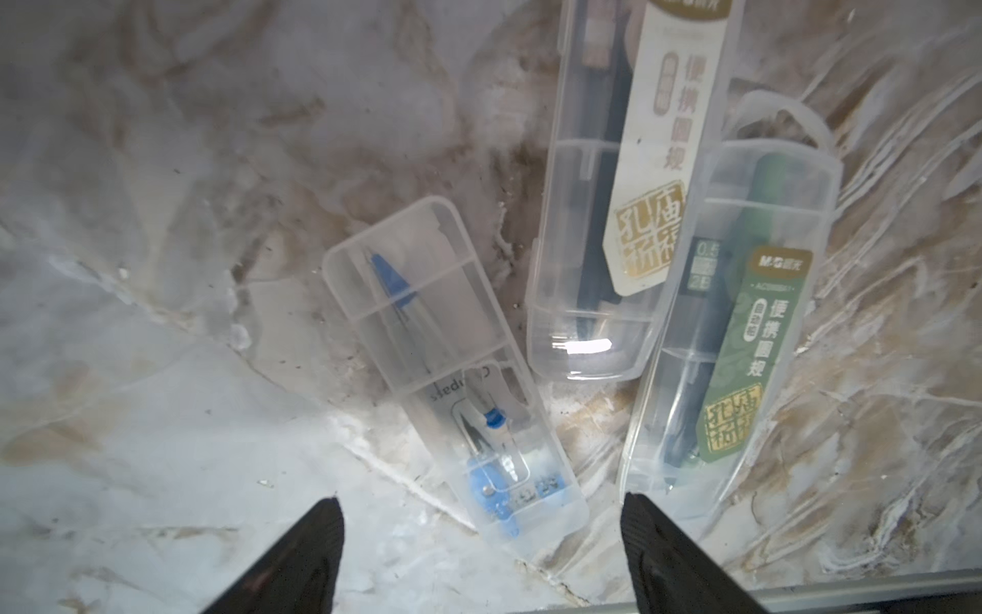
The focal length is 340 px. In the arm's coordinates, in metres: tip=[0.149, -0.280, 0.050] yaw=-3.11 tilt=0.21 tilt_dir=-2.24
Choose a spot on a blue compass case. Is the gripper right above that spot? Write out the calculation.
Blue compass case: pixel (447, 367)
Going straight down, the gripper lands at: (471, 424)
Gap right in the picture ≈ -0.008 m
Gap up in the picture ≈ 0.023 m
Picture right, in the arm's axes = (cos(yaw), sin(yaw)) = (cos(-3.11), sin(-3.11)) = (-1.000, -0.032)
Picture up, in the arm's axes = (-sin(yaw), cos(yaw)) = (0.032, -1.000)
Move = gap right × picture right + gap up × picture up = -0.008 × (-1.000, -0.032) + 0.023 × (0.032, -1.000) = (0.009, -0.023) m
New position = tip + move = (0.149, -0.280) + (0.009, -0.023) = (0.158, -0.303) m
Length of the move = √(0.009² + (-0.023)²) = 0.025 m
Lined up (within 0.02 m)? 0.025 ≥ 0.02, so no
